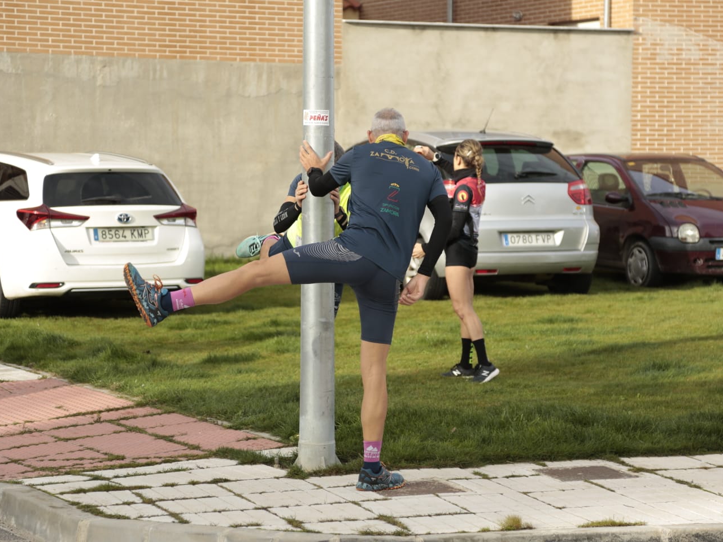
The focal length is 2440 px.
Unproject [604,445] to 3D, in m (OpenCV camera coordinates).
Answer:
(1.37, 0.98, 13.74)

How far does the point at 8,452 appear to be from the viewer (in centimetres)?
1399

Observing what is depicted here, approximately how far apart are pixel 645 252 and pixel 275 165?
8.30m

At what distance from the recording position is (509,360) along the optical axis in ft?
67.9

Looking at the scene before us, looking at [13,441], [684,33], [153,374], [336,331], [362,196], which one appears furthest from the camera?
[684,33]

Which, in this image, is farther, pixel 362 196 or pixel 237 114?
pixel 237 114

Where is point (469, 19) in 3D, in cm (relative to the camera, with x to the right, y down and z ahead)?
(228, -530, 5136)

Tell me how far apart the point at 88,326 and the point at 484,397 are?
27.5ft

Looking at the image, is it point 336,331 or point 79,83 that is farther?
point 79,83

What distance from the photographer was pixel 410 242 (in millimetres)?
12054

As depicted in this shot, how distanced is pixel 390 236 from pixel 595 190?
22121 millimetres

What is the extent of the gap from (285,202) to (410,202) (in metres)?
1.82

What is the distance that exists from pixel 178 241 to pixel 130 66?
11724 millimetres

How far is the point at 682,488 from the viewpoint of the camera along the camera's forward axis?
12219mm

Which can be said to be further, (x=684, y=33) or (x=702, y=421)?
(x=684, y=33)

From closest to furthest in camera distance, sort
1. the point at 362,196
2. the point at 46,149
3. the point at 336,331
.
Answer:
1. the point at 362,196
2. the point at 336,331
3. the point at 46,149

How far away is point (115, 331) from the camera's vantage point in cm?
2403

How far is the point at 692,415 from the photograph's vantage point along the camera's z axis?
15.3 m

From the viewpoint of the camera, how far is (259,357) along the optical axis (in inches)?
823

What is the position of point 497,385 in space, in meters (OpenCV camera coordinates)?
(1.02, 0.85, 18.23)

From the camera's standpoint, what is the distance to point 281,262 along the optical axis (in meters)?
11.7

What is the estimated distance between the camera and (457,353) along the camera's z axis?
21387 millimetres

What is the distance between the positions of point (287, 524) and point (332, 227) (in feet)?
8.54
